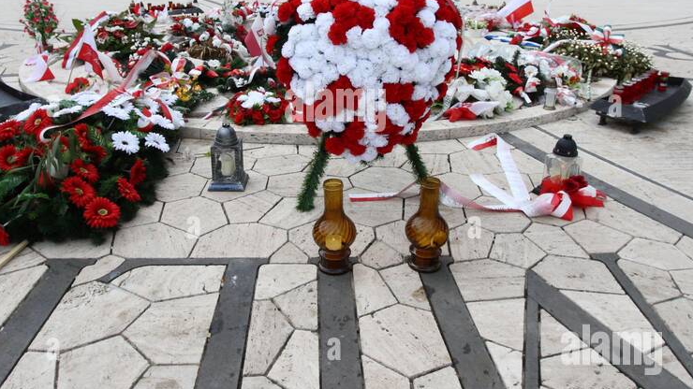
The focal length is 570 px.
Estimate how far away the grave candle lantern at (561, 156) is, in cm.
425.0
